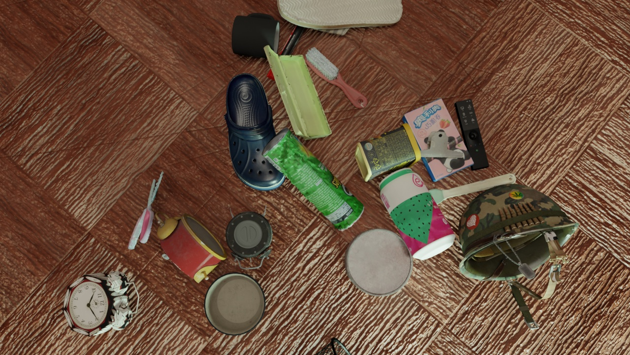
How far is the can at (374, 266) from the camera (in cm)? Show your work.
Opposite edges: (344, 262), (412, 262)
True size ~ 13.4 cm
Size in the image = 412 - 344 = 68 px
Focal length ~ 450 px
Depth = focal length * true size / size in the image = 450 * 13.4 / 68 = 88.7 cm
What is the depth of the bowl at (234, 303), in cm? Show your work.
Opposite edges: (234, 272), (234, 335)
True size ~ 12.1 cm
Size in the image = 335 - 272 = 63 px
Depth = focal length * true size / size in the image = 450 * 12.1 / 63 = 86.4 cm
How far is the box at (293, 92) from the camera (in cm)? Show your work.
Opposite edges: (269, 46), (303, 138)
True size ~ 19.7 cm
Size in the image = sqrt((303 - 269)**2 + (138 - 46)**2) = 98 px
Depth = focal length * true size / size in the image = 450 * 19.7 / 98 = 90.5 cm
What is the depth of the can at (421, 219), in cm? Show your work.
Opposite edges: (392, 172), (438, 253)
True size ~ 18.1 cm
Size in the image = sqrt((438 - 392)**2 + (253 - 172)**2) = 93 px
Depth = focal length * true size / size in the image = 450 * 18.1 / 93 = 87.6 cm
